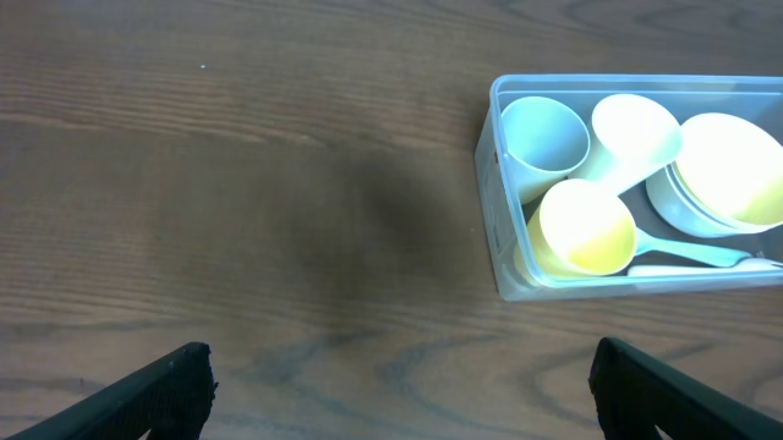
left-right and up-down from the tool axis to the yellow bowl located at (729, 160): 323 mm to the right, 43 mm down.
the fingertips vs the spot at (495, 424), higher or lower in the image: Higher.
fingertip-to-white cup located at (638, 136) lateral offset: 208 mm to the right.
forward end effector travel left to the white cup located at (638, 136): 263 mm.
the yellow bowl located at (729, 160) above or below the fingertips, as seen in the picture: Above.
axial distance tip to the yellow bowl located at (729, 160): 295 mm.
